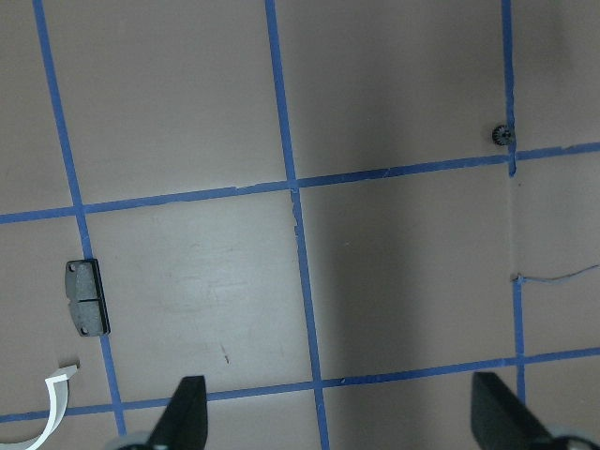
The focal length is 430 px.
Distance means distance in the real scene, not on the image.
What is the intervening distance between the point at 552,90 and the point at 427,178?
0.527 feet

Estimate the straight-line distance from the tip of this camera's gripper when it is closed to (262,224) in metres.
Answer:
0.336

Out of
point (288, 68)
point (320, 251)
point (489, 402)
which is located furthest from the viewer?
point (320, 251)

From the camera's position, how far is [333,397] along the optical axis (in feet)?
1.707

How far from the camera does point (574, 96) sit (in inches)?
18.36

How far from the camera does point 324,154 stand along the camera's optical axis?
1.556 ft

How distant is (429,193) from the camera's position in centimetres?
48.2

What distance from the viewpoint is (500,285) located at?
50.0cm

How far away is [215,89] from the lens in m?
0.462

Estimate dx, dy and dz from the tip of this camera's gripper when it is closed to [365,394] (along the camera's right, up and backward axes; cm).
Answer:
(6.2, -14.3, -36.0)

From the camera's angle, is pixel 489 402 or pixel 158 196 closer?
pixel 489 402

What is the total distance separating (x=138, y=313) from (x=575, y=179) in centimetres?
51.5

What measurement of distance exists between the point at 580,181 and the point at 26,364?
669mm

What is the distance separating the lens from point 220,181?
0.478 metres

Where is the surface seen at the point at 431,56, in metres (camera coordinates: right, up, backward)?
(0.136, 0.179, -0.459)

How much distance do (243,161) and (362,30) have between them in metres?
0.186

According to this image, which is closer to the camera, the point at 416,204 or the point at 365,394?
the point at 416,204

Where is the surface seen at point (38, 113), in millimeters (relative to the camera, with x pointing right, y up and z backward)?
(-282, 121, -464)

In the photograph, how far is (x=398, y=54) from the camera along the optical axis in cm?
45.8

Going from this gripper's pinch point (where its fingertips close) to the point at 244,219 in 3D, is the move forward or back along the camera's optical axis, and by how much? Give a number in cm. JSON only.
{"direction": "forward", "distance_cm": 32.5}

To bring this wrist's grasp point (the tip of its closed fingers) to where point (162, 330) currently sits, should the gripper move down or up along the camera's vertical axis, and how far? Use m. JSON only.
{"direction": "down", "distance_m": 0.063}

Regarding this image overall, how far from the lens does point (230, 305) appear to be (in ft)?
1.644

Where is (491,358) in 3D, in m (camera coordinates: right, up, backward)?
(0.224, -0.156, -0.514)

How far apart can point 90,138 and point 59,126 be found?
0.035 metres

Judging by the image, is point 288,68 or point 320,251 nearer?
point 288,68

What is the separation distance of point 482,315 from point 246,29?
16.21 inches

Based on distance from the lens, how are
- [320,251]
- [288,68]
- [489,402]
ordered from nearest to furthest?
[489,402], [288,68], [320,251]
